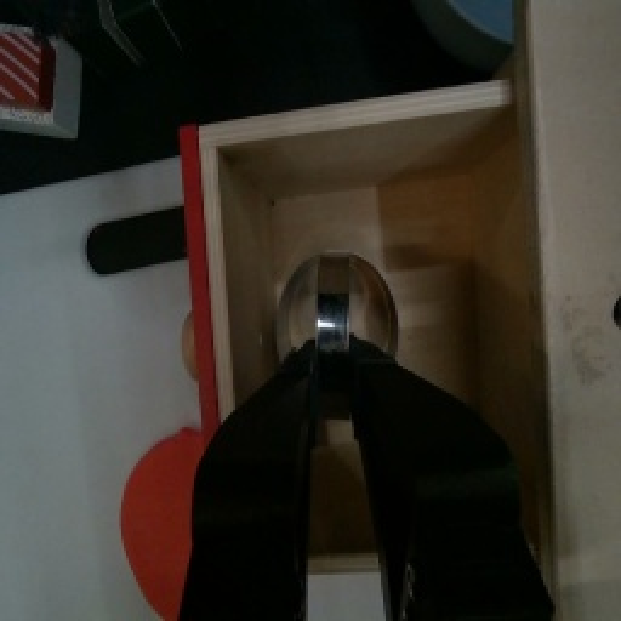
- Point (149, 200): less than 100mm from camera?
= No.
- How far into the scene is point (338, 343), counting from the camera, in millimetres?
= 122
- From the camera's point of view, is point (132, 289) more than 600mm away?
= No.
